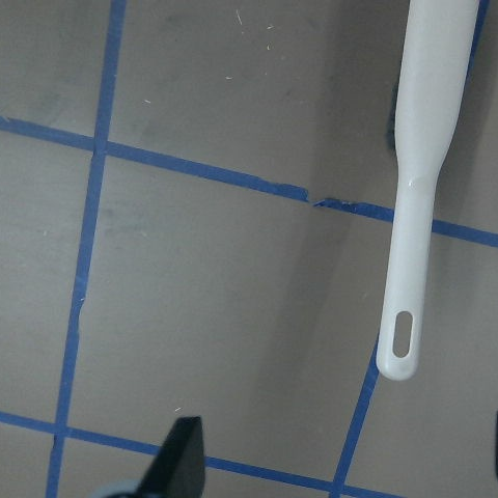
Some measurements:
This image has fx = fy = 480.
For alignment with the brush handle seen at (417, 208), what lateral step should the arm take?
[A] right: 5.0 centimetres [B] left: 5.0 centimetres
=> [A]
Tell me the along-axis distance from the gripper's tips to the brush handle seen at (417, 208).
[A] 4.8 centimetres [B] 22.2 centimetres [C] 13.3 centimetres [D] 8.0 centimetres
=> [C]
